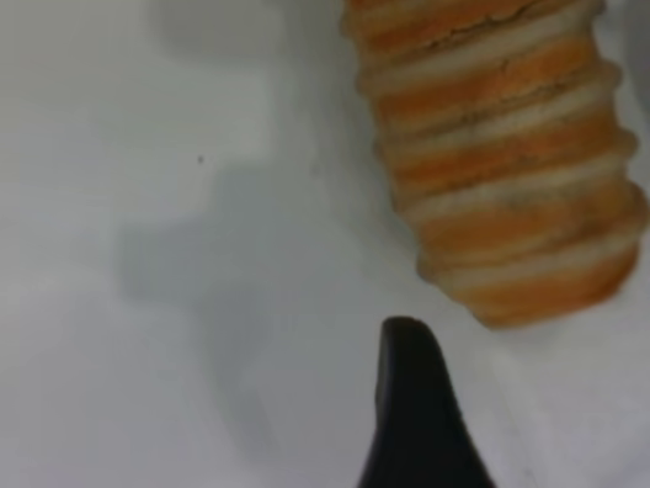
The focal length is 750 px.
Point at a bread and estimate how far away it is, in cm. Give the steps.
Pixel: (479, 120)
Endpoints: (375, 121), (612, 64)
Apparent span = √((612 - 375)² + (121 - 64)²) = 244 px
Real span ≈ 6.2 cm
Distance from the camera = focal length × real span / apparent span = 750 × 6.2 / 244 = 19.1 cm
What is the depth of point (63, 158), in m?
0.246
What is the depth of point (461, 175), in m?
0.194
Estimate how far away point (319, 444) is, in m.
0.257
